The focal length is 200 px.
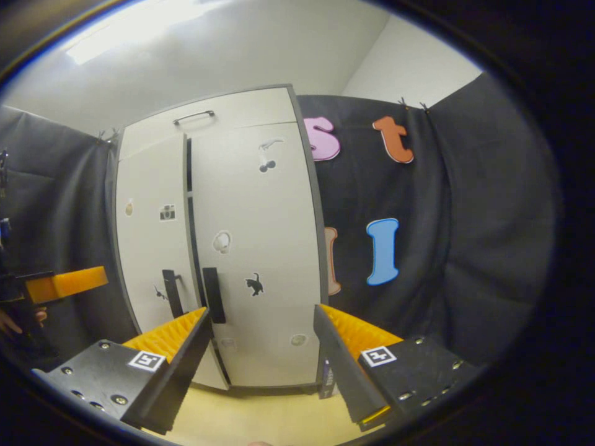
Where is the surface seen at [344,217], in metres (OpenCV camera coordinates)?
(0.171, -0.024, 0.711)

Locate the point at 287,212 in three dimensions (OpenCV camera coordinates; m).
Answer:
(-0.019, -0.022, 0.380)

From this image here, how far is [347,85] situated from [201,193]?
2.287 meters

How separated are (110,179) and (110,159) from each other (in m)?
0.150

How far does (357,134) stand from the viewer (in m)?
0.714

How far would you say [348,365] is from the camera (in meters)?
0.072

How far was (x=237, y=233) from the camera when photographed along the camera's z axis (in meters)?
0.373

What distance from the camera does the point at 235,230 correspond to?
373 millimetres

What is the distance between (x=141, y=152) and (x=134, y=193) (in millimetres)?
127

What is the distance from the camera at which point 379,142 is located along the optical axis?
0.707m

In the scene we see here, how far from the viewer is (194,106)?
0.396 metres

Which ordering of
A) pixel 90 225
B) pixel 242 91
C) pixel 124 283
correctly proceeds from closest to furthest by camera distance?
pixel 124 283 < pixel 242 91 < pixel 90 225

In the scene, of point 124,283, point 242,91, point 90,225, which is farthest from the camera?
point 90,225

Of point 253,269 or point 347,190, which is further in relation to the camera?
point 347,190

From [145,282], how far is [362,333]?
0.450m

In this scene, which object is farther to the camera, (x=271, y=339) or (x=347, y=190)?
(x=347, y=190)

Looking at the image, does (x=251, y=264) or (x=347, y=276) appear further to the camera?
(x=347, y=276)

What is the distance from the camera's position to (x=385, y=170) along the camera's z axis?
69.9cm

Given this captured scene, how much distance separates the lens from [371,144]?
2.320 feet

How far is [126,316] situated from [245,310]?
0.769m

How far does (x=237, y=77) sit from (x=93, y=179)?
154.2 centimetres

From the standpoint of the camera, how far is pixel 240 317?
0.368 meters

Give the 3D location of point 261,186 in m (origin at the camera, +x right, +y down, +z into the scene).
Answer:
(-0.069, -0.083, 0.381)
